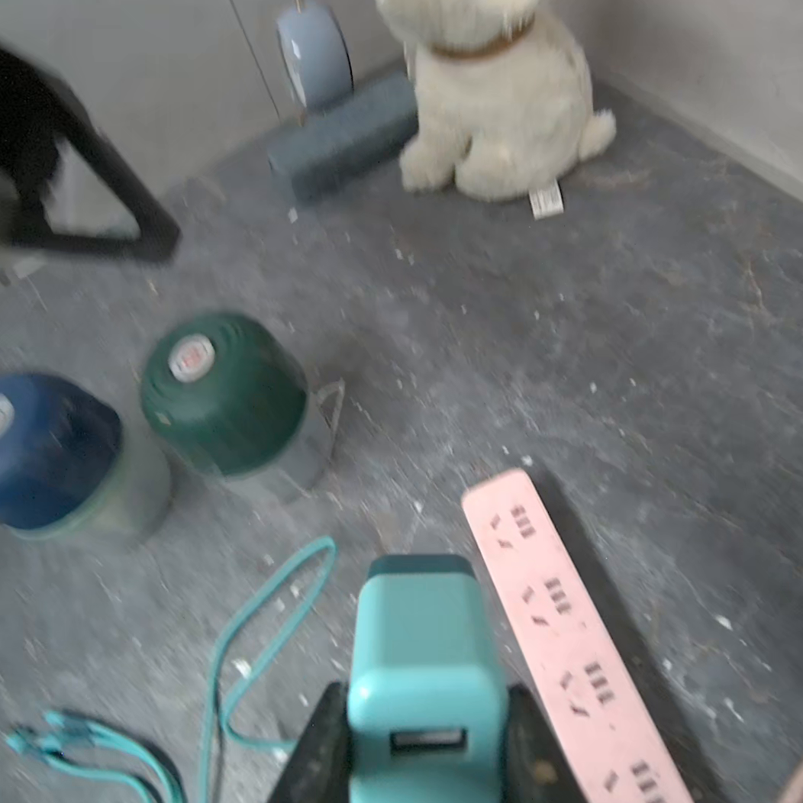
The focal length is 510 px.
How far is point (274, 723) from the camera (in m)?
0.303
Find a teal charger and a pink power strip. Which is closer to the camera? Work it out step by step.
Teal charger: at (429, 688), depth ≈ 7.4 cm
Pink power strip: at (607, 733), depth ≈ 24.9 cm
Depths: 7.4 < 24.9
Closer to the camera: teal charger
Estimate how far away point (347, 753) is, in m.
0.074
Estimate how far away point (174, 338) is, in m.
0.302
